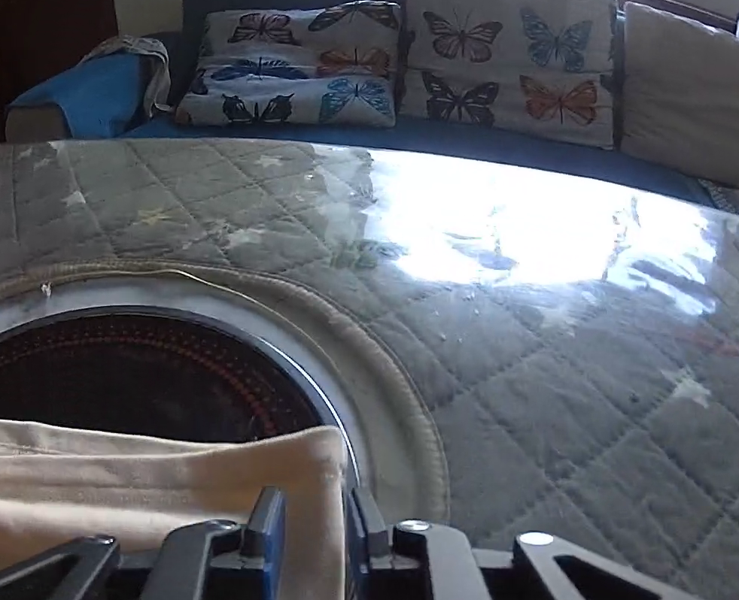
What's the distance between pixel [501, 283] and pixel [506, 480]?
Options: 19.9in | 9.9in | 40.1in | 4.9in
4.9in
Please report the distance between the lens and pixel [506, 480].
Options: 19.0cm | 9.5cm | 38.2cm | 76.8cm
19.0cm
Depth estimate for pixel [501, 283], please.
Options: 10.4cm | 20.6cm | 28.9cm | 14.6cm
28.9cm
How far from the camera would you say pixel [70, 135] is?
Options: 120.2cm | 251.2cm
120.2cm
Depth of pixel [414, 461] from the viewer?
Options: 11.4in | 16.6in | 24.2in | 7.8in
7.8in
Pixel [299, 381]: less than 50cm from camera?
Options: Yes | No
Yes
